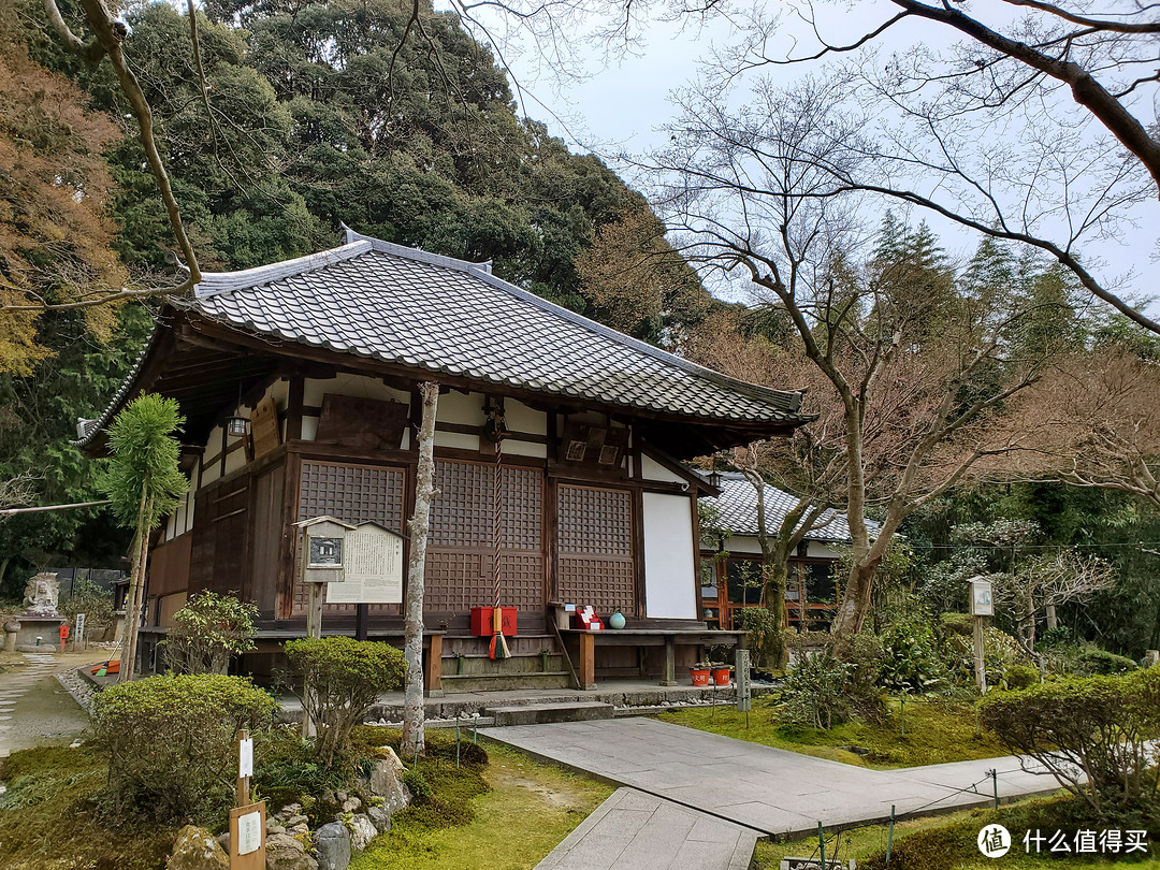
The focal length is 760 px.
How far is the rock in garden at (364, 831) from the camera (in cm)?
431.6
